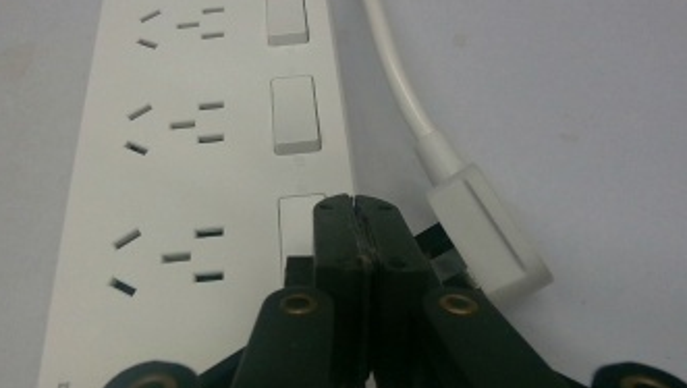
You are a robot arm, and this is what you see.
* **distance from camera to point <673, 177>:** 16.3 cm
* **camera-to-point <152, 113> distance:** 14.2 cm
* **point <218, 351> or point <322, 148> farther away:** point <322, 148>
